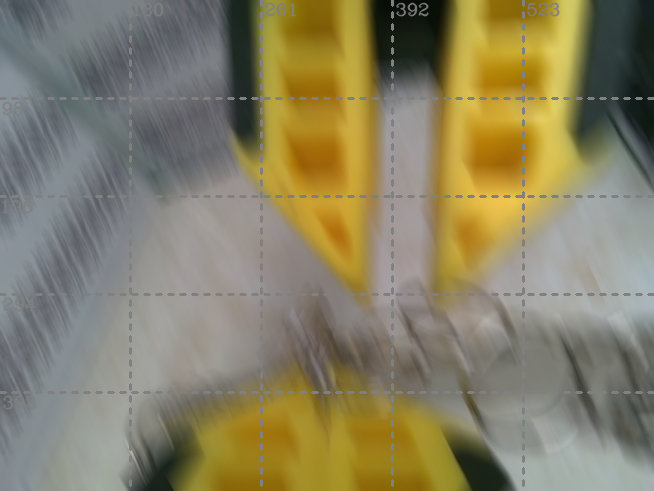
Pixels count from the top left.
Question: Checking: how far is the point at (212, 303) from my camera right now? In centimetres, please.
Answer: 51.9

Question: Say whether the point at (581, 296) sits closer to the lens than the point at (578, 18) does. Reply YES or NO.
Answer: NO

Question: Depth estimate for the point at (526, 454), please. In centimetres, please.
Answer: 27.2

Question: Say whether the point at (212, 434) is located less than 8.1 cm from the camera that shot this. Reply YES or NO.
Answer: YES

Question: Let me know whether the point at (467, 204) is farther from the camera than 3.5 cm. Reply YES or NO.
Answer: YES

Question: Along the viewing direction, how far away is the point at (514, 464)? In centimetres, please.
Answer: 27.2

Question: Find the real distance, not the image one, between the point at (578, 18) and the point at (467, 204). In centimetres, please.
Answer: 3.3

